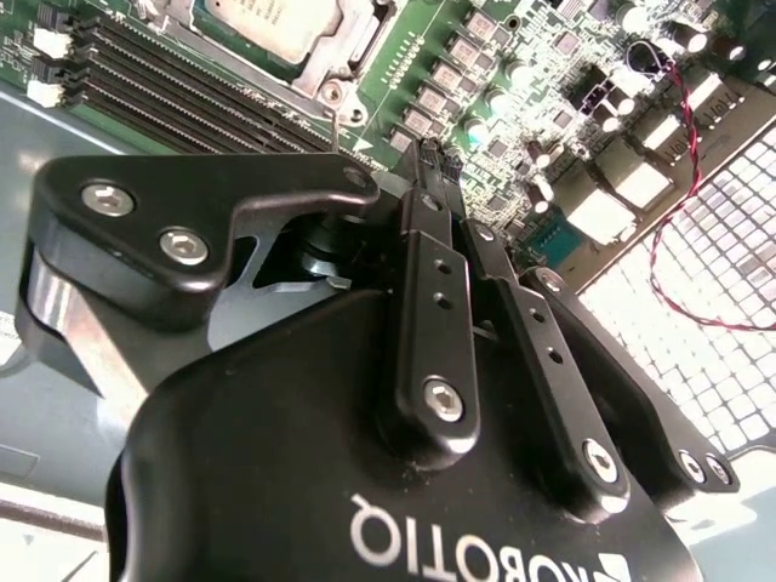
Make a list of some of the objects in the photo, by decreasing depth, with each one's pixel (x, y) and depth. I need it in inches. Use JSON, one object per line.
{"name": "black memory slot", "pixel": [109, 104], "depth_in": 7.6}
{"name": "black memory slot", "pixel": [112, 85], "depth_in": 7.4}
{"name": "green motherboard", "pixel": [494, 80], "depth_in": 7.4}
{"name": "black memory slot", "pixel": [184, 72], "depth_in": 7.3}
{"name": "black memory slot", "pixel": [132, 73], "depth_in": 7.3}

